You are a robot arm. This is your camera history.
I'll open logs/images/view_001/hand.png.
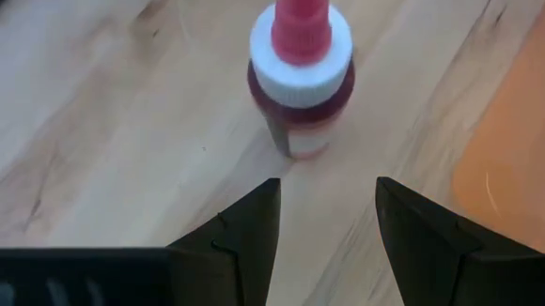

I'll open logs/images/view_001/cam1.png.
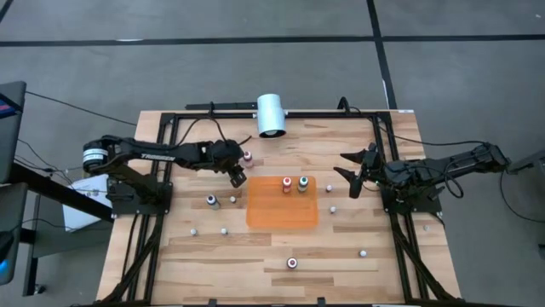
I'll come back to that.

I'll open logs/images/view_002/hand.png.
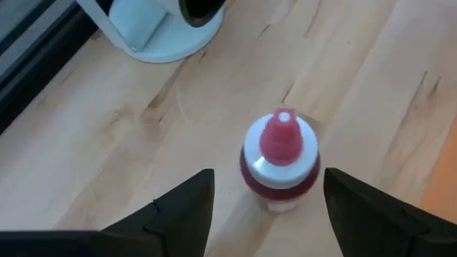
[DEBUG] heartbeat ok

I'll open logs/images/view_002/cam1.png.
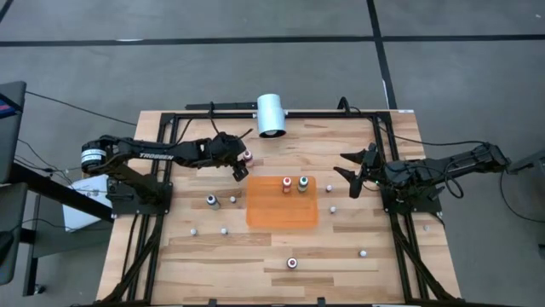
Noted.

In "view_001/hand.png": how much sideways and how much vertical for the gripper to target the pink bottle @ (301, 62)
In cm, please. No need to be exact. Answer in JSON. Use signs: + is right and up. {"right_cm": -1, "up_cm": 5}
